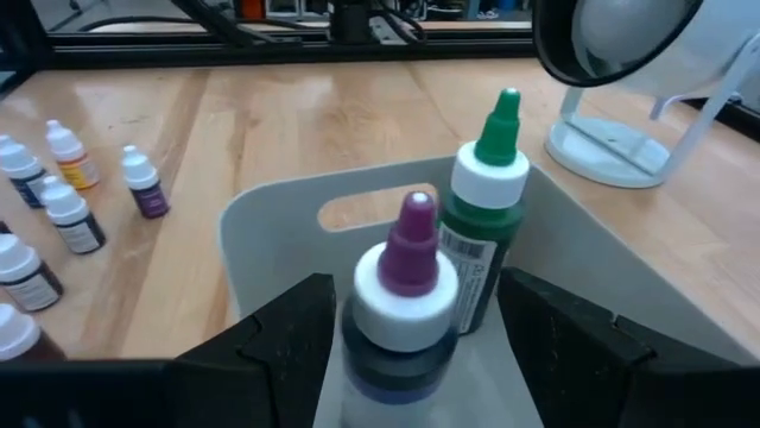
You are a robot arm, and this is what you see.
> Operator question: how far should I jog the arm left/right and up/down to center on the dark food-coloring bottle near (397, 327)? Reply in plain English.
About 0.7cm to the left and 0.4cm down.
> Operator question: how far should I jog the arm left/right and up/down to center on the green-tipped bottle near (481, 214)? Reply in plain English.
About 2.6cm to the right and 0.6cm up.
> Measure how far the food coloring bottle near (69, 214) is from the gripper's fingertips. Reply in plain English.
About 21.0cm.
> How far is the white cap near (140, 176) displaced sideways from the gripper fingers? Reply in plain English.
16.0cm to the left to line up with the white cap near (140, 176).
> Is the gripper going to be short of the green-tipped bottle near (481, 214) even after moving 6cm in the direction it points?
no
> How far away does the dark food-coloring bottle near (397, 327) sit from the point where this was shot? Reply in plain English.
It's about 9.6cm away.
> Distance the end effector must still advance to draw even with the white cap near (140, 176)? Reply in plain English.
The white cap near (140, 176) is 13.3cm ahead.
